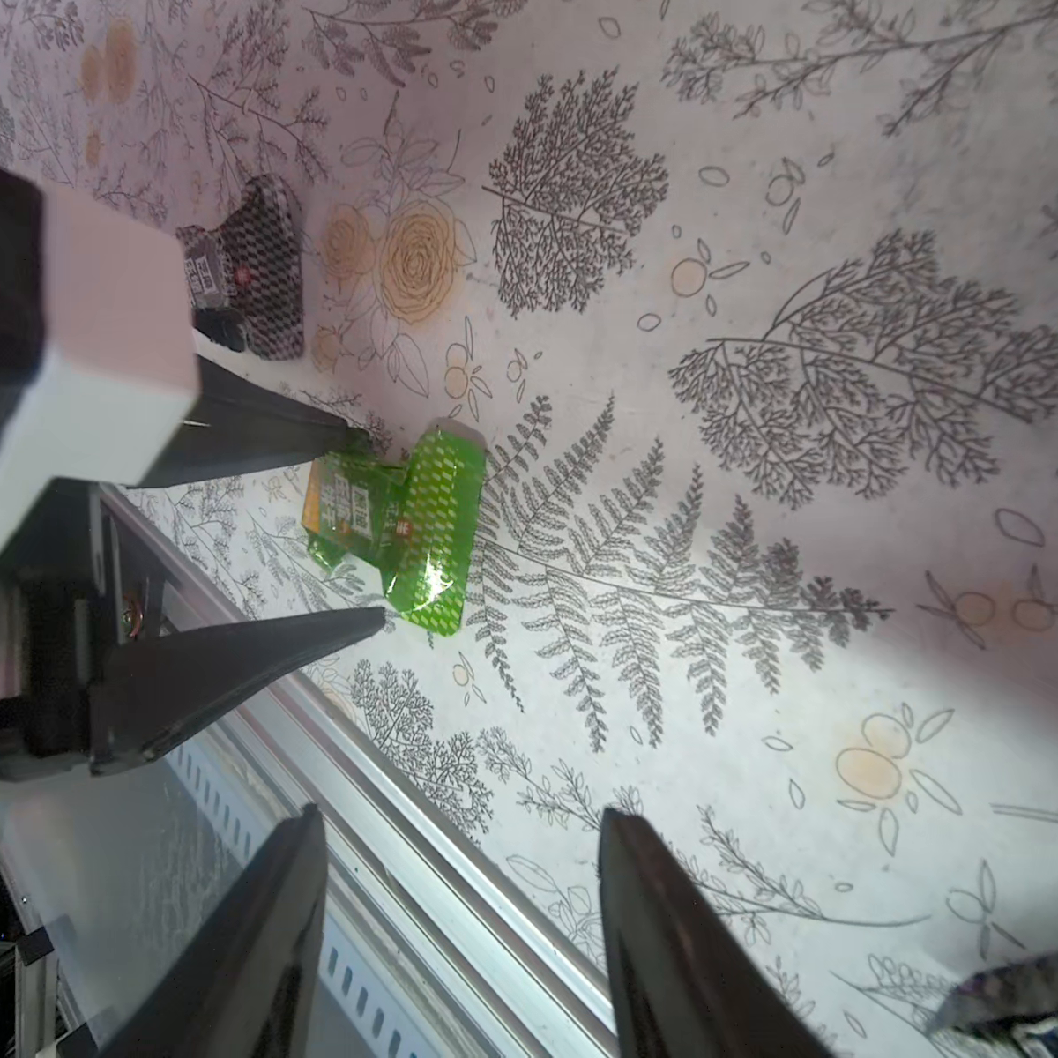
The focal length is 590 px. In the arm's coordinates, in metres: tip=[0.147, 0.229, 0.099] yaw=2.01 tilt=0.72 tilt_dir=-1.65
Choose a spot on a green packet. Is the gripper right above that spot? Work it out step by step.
Green packet: at (398, 516)
Spot straight below the gripper: (662, 670)
Offset right in the picture ≈ -0.091 m
Offset up in the picture ≈ 0.036 m
Picture right, in the arm's axes = (cos(yaw), sin(yaw)) = (cos(2.01), sin(2.01)) = (-0.425, 0.905)
Picture up, in the arm's axes = (-sin(yaw), cos(yaw)) = (-0.905, -0.425)
Move = offset right × picture right + offset up × picture up = -0.091 × (-0.425, 0.905) + 0.036 × (-0.905, -0.425) = (0.006, -0.098) m
Target = tip + move = (0.147, 0.229) + (0.006, -0.098) = (0.153, 0.131) m
Length of the move = √(0.006² + (-0.098)²) = 0.098 m
Lined up (within 0.02 m)? 0.098 ≥ 0.02, so no
